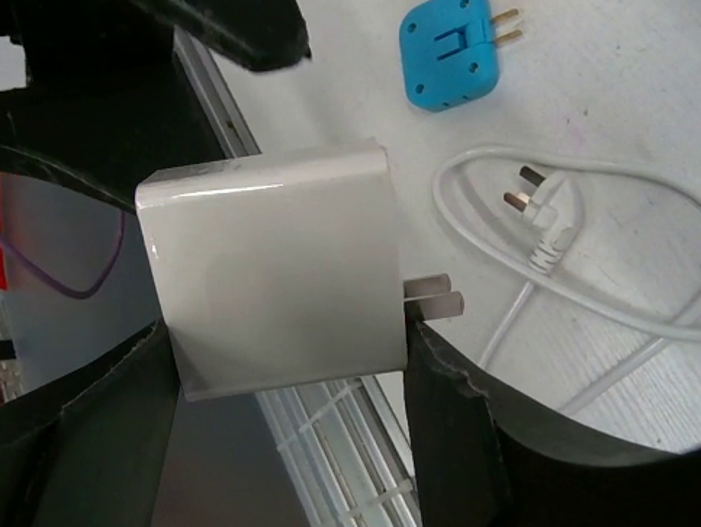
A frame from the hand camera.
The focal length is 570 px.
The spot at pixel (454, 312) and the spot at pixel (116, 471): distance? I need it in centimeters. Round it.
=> I get 9 cm.
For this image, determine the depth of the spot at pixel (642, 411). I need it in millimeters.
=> It's 288 mm away.
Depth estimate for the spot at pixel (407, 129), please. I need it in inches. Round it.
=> Somewhere near 15 in.
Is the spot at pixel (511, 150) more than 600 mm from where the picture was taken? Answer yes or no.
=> no
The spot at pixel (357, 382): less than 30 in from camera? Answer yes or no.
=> yes
